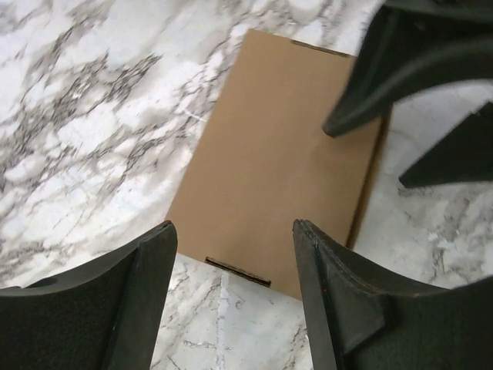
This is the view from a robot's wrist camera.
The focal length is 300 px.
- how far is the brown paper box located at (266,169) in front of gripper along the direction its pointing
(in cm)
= 7.7
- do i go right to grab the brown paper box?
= Yes.
